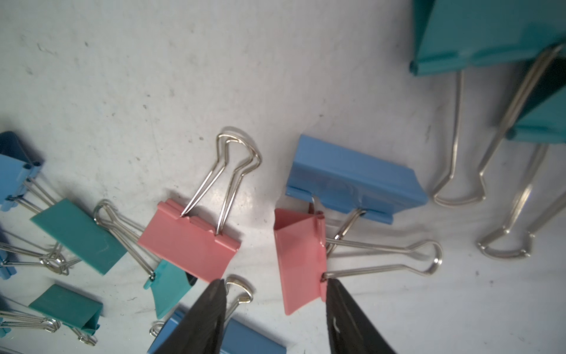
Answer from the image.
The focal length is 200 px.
How far does the pink binder clip at x=299, y=229 lie from the point of view of this shot?
A. 3.8 inches
B. 7.4 inches
C. 14.4 inches
D. 2.0 inches
A
Determine the physical width of the blue clip at x=352, y=181.
A. 1.0 inches
B. 2.4 inches
C. 3.8 inches
D. 1.6 inches
A
longest dimension the blue clip at x=352, y=181
A. 4.6 inches
B. 2.1 inches
C. 3.1 inches
D. 6.9 inches
B
Give the depth of the teal clip at x=65, y=306 relative to the camera.
A. 6.7 inches
B. 10.6 inches
A
Tell me how far it is between the pink binder clip at x=299, y=229 and the blue clip at x=352, y=181.
A. 1.4 inches
B. 2.4 inches
A
